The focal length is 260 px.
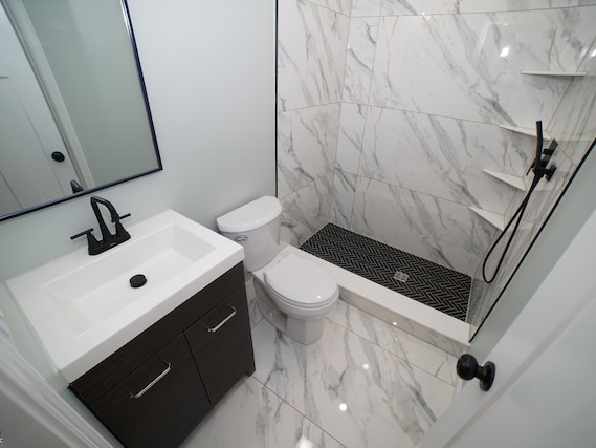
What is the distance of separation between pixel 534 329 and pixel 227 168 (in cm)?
141

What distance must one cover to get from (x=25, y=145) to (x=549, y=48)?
7.67 ft

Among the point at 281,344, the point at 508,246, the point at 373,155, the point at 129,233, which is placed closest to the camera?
the point at 129,233

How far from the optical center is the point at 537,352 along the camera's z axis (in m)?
0.38

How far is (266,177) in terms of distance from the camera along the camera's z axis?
1758mm

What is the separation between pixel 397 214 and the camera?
2258mm

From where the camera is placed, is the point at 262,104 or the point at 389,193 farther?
the point at 389,193

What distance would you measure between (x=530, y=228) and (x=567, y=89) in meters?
0.93

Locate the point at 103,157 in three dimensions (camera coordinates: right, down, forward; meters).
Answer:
(-0.72, -0.24, 1.00)

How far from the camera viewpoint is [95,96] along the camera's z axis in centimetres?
94

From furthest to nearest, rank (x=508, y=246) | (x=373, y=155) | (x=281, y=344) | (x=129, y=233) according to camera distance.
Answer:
1. (x=373, y=155)
2. (x=281, y=344)
3. (x=508, y=246)
4. (x=129, y=233)

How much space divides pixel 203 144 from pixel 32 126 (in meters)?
0.60

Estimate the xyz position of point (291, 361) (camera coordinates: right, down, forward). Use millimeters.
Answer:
(-36, 831, 1600)

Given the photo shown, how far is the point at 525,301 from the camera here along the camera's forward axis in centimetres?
72

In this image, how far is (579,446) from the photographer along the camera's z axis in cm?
32

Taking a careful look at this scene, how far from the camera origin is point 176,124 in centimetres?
117

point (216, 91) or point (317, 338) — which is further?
point (317, 338)

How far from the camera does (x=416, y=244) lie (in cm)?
227

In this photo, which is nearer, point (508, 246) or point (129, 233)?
point (129, 233)

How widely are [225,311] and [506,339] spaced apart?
0.93 metres

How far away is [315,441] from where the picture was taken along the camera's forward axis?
1.26 metres

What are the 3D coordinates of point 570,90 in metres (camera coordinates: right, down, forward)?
(1.41, -0.69, 1.33)

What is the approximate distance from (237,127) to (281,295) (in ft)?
3.09
